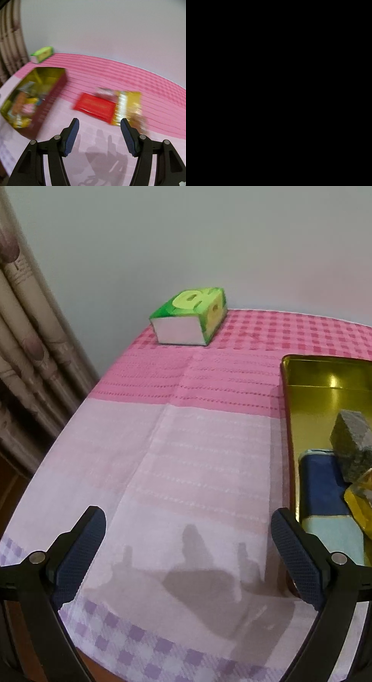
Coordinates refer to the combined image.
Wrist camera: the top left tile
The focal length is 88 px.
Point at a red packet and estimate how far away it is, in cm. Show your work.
Location: (96, 106)
Edges: (77, 99), (113, 114)
Span in pixels = √((113 - 77)² + (114 - 99)²) = 39 px
True span ≈ 9.9 cm
Depth = focal length × true span / span in pixels = 88 × 9.9 / 39 = 22.3 cm
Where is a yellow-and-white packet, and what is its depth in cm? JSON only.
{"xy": [128, 106], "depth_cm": 20.4}
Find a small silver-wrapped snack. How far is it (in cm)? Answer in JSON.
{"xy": [105, 91], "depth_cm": 22.2}
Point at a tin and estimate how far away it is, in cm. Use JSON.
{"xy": [48, 104], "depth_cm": 19.4}
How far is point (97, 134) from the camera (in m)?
0.18
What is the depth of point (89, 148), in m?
0.16
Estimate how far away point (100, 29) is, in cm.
31.6
